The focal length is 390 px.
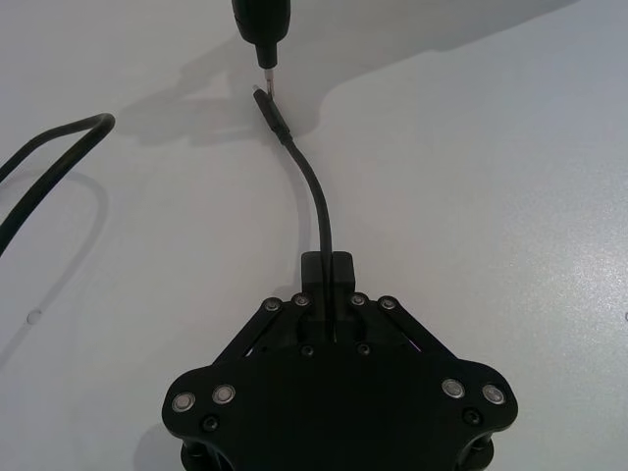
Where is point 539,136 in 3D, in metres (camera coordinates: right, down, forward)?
(0.139, -0.057, 0.238)

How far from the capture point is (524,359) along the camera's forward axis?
0.186 metres

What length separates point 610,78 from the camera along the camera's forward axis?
0.251m

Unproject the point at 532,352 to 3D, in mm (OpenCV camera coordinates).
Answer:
(106, 60, 187)

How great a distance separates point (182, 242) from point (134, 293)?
3.8cm

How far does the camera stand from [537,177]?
0.226 m

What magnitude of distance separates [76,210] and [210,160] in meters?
0.091

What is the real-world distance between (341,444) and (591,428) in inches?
5.77

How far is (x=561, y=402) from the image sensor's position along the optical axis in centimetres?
17.7

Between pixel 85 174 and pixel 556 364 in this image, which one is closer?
pixel 556 364

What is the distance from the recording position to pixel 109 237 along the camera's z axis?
0.773ft

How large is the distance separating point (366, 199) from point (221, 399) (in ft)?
0.492

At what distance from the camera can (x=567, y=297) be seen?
197 mm

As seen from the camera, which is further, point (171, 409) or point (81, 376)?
point (81, 376)

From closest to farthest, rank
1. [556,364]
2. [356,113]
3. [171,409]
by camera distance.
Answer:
[171,409], [556,364], [356,113]

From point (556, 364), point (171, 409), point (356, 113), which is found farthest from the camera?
point (356, 113)

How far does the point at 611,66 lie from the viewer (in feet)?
0.838

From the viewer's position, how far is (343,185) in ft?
0.765

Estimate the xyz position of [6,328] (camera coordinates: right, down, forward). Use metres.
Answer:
(-0.173, 0.055, 0.214)

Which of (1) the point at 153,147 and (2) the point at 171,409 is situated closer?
(2) the point at 171,409

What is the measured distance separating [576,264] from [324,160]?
0.499 feet

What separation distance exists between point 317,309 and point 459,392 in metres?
0.065

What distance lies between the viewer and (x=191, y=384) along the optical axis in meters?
0.109
